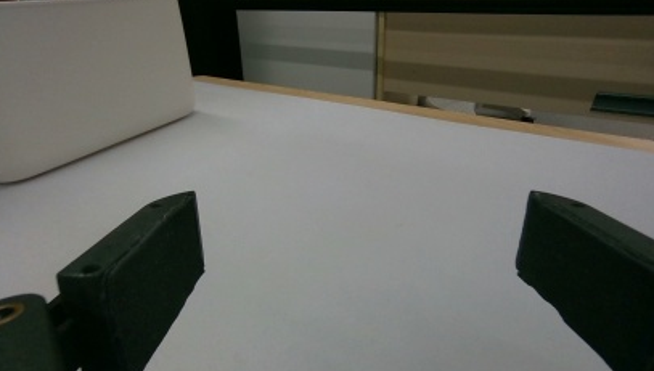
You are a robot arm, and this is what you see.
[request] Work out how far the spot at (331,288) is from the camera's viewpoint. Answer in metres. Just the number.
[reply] 0.201
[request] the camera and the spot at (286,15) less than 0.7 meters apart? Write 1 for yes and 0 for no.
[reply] 0
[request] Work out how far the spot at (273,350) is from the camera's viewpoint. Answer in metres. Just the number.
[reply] 0.168
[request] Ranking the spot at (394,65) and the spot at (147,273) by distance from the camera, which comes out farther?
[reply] spot at (394,65)
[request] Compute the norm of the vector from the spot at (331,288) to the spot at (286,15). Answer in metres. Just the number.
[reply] 1.648
